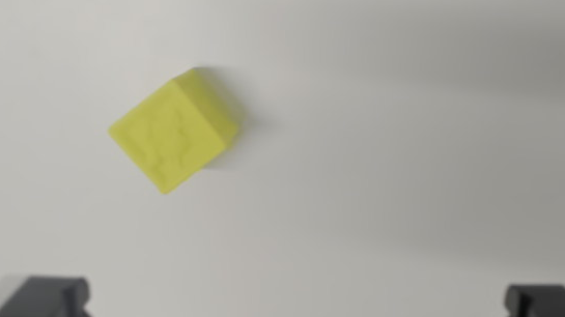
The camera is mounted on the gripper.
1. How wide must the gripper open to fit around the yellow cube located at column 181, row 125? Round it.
The width of the yellow cube located at column 181, row 125 is 7 cm.
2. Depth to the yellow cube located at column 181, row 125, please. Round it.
The z-distance from the camera to the yellow cube located at column 181, row 125 is 33 cm.
